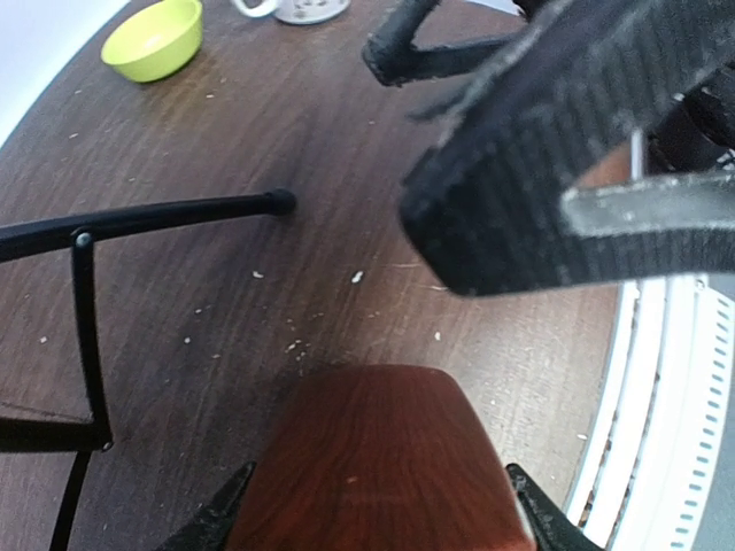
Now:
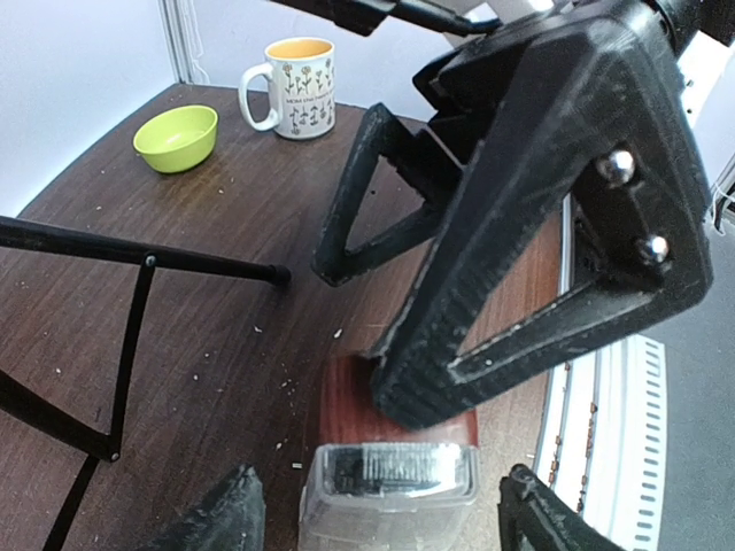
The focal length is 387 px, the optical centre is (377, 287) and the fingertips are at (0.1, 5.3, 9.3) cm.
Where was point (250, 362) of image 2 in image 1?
[251, 318]
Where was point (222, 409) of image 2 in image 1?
[220, 379]
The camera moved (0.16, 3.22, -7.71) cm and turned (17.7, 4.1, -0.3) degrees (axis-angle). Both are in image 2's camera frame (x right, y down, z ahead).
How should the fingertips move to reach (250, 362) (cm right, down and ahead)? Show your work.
Same point in image 1: (251, 318)
Lens distortion: small
Without the rotation = (251, 318) rotated by (-17.7, -4.1, 0.3) degrees = (208, 448)
Shift in y = 448 - 362 = 86 px
Pixels from centre = 448 - 287 = 161 px
Depth = (focal length * move down - pixels from centre * move ahead) / shift = (387 * 3.22 - 161 * (-7.71)) / 86 = (1246.14 - (-1241.31)) / 86 = 2487.45 / 86 = 28.9 cm
Right of the camera ≈ -9.9 cm
Down from the camera ≈ 5.9 cm
From the fingertips = (right, down, depth) - fingertips = (-9.9, 5.9, 28.9) - (0.1, 5.3, 9.3) = (-10.0, 0.6, 19.6) cm
Would the fingertips close on that exact spot? no
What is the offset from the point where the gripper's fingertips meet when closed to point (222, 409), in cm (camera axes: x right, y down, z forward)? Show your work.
Same point in image 1: (220, 379)
Lens distortion: large, but it has little effect on this depth
Without the rotation = (220, 379) rotated by (-17.7, -4.1, 0.3) degrees = (161, 525)
Shift in y = 525 - 409 = 116 px
Pixels from centre = 525 - 287 = 238 px
Depth = (focal length * move down - pixels from centre * move ahead) / shift = (387 * 3.22 - 238 * (-7.71)) / 116 = (1246.14 - (-1834.98)) / 116 = 3081.12 / 116 = 26.6 cm
Right of the camera ≈ -11.7 cm
Down from the camera ≈ 9.2 cm
From the fingertips = (right, down, depth) - fingertips = (-11.7, 9.2, 26.6) - (0.1, 5.3, 9.3) = (-11.8, 3.9, 17.3) cm
Would the fingertips close on that exact spot? no
